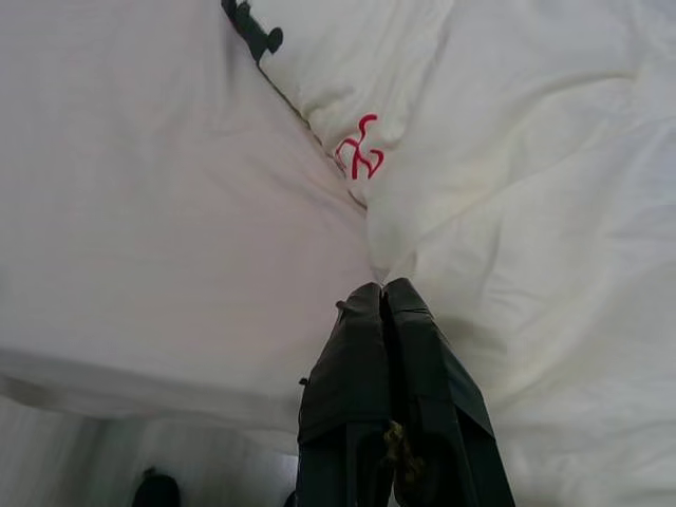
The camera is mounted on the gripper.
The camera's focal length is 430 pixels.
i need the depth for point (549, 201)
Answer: ~19.2cm.
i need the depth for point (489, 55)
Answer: ~22.1cm.
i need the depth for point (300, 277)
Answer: ~29.9cm.
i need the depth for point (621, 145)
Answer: ~19.1cm.
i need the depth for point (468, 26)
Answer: ~22.9cm.
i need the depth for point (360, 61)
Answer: ~27.2cm.
